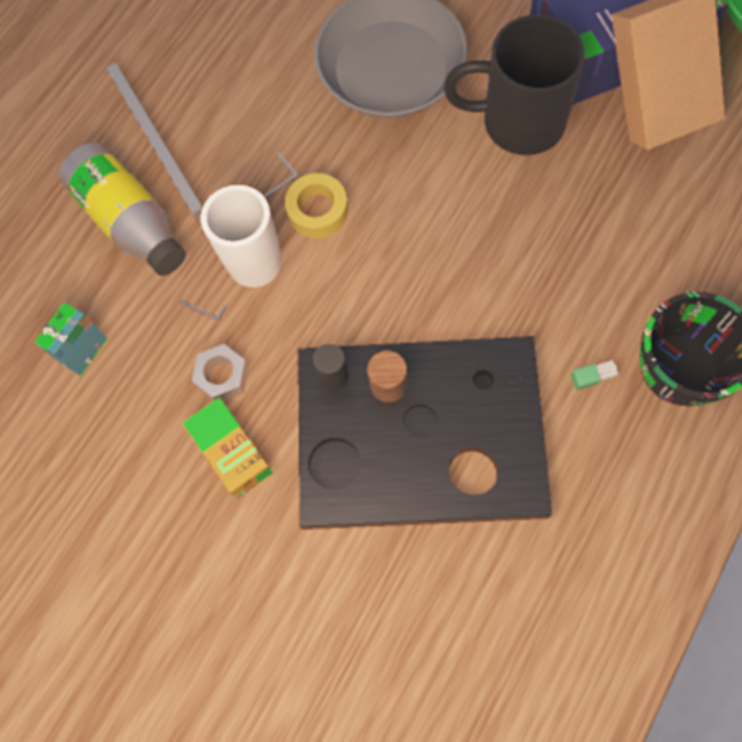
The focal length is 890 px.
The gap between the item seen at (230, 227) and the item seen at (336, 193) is 2.1 cm.
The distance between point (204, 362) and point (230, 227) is 11.4 cm.
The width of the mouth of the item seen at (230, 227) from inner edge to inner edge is 4.5 cm.
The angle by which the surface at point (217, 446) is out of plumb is 90 degrees.
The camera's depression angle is 72 degrees.
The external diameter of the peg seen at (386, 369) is 2.9 cm.
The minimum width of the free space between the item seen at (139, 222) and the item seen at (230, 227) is 2.9 cm.
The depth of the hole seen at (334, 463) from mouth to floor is 1.1 cm.
